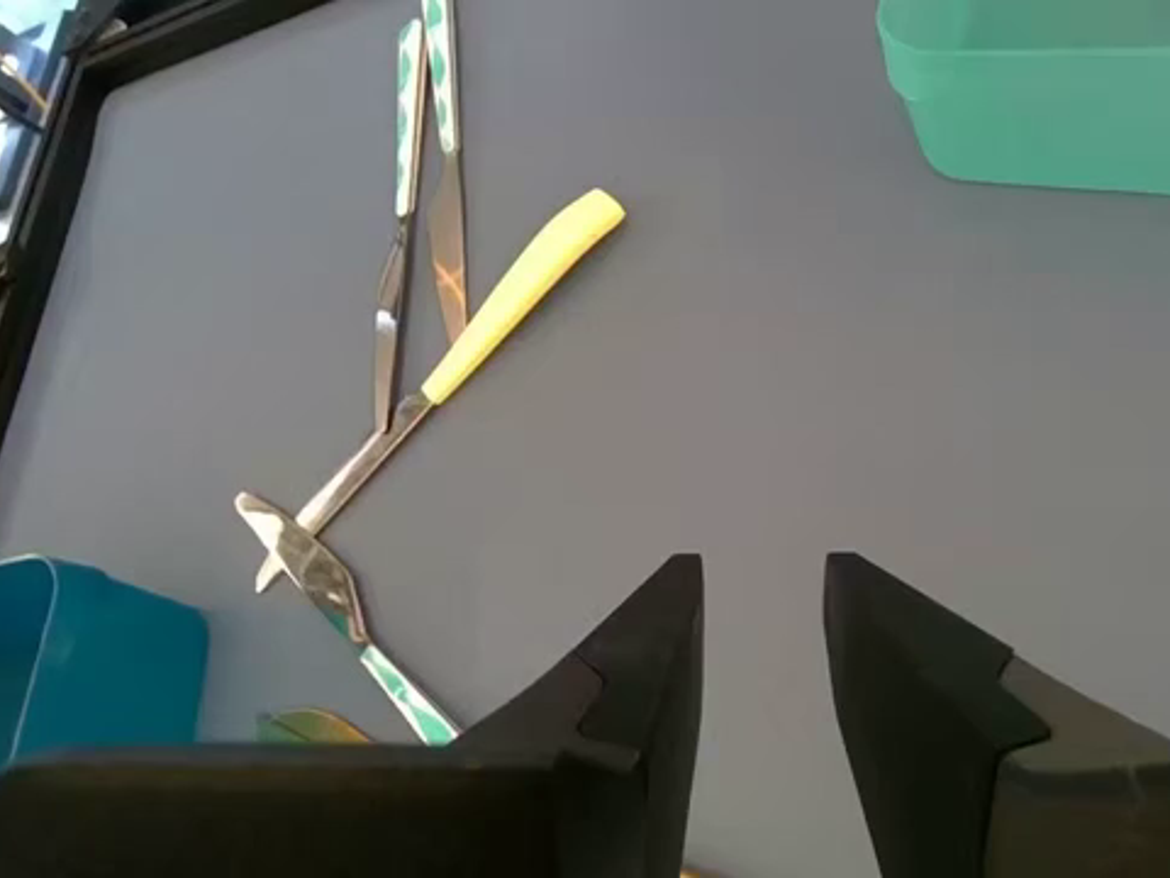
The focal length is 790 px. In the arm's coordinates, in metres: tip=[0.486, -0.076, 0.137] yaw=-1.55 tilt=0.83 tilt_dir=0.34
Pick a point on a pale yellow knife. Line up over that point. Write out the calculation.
Pale yellow knife: pixel (591, 218)
Going straight down, the gripper lands at: (883, 699)
Gap right in the picture ≈ -0.092 m
Gap up in the picture ≈ 0.184 m
Picture right, in the arm's axes = (cos(yaw), sin(yaw)) = (cos(-1.55), sin(-1.55)) = (0.021, -1.000)
Picture up, in the arm's axes = (-sin(yaw), cos(yaw)) = (1.000, 0.021)
Move = gap right × picture right + gap up × picture up = -0.092 × (0.021, -1.000) + 0.184 × (1.000, 0.021) = (0.182, 0.096) m
Target = tip + move = (0.486, -0.076) + (0.182, 0.096) = (0.668, 0.020) m
Length of the move = √(0.182² + 0.096²) = 0.206 m
Lined up before the move (within 0.02 m)? 0.206 ≥ 0.02, so no
